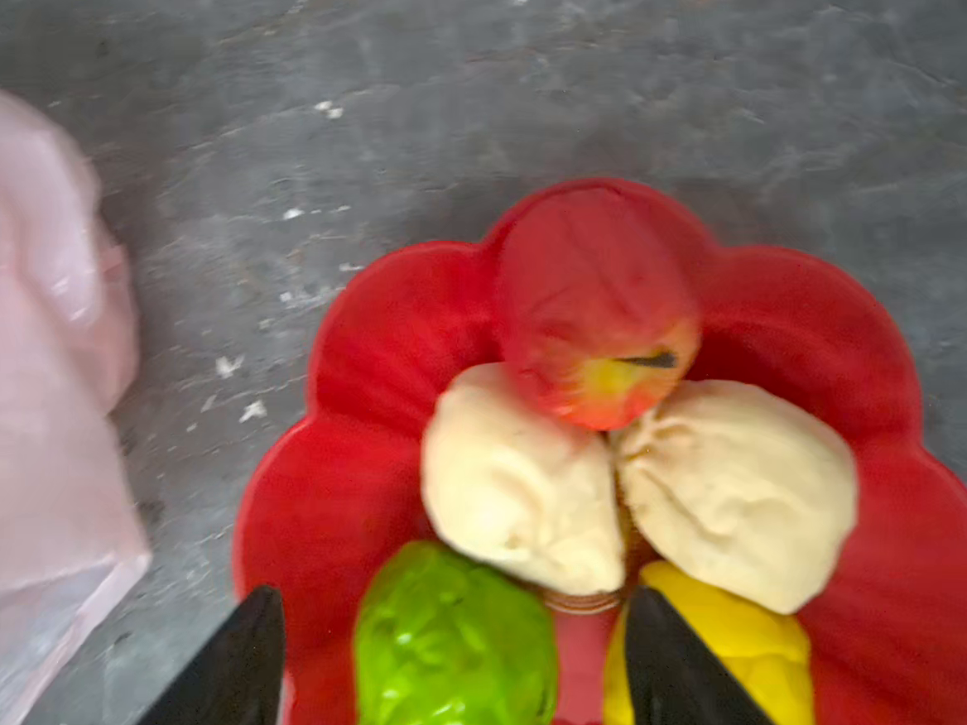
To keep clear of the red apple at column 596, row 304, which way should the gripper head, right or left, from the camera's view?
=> left
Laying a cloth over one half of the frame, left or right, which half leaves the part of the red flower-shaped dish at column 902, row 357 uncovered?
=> left
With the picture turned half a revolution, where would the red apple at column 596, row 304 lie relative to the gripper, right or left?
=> left
